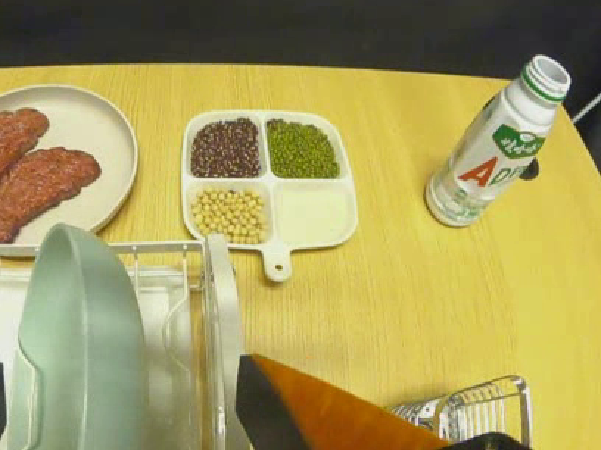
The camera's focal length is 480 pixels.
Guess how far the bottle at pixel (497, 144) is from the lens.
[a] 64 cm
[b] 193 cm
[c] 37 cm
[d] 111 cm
c
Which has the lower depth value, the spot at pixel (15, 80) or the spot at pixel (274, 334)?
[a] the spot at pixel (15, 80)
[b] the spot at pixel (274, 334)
b
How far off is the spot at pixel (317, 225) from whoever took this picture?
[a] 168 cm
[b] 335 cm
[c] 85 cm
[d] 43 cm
d
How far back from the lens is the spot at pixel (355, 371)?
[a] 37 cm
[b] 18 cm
a
